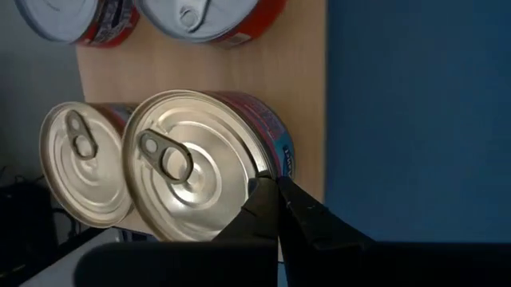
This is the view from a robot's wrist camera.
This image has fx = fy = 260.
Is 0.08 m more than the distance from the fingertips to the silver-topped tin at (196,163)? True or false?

true

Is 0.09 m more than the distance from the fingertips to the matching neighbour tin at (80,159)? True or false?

false

